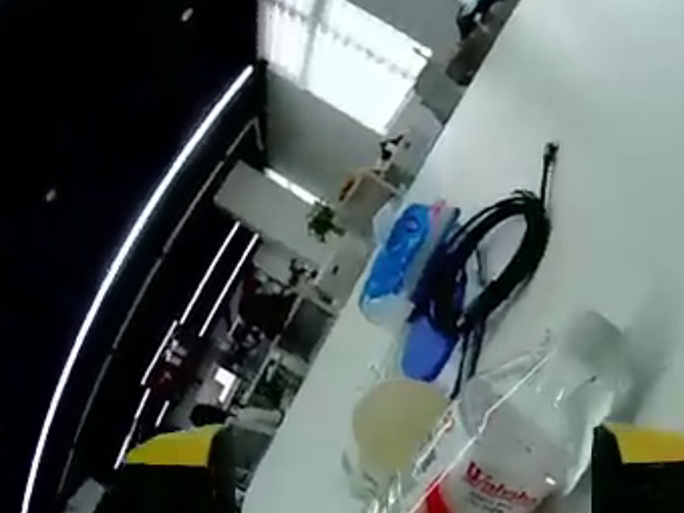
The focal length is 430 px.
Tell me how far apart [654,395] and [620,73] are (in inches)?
11.85

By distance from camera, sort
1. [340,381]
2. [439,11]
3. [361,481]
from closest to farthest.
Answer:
[361,481], [340,381], [439,11]

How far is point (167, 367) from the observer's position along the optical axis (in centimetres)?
380.3

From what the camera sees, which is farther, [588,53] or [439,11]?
[439,11]

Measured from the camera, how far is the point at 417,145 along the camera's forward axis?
3.664 metres

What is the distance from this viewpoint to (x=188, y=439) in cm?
10.0

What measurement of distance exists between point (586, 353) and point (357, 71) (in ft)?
15.436

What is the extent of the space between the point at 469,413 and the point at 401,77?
14.211 feet

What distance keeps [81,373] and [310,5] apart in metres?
5.029

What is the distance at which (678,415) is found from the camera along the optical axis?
0.113 meters

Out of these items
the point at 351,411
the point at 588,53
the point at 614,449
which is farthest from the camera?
the point at 351,411

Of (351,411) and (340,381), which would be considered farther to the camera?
(340,381)

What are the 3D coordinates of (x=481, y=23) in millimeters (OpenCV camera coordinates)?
(769, -1372, 2113)

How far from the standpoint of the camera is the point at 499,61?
3.237 ft

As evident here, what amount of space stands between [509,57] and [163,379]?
398.2 cm

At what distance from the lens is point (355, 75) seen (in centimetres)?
448.7

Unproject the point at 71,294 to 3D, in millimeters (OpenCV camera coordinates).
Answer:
(-2960, 441, 3896)

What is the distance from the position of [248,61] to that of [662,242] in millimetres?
5736

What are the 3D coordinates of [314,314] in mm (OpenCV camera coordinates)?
(-196, 407, 2961)

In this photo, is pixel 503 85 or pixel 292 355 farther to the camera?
pixel 292 355

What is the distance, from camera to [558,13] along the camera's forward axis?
2.141 feet

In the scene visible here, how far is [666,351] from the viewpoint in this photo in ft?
0.441

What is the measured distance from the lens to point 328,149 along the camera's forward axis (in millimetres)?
5979
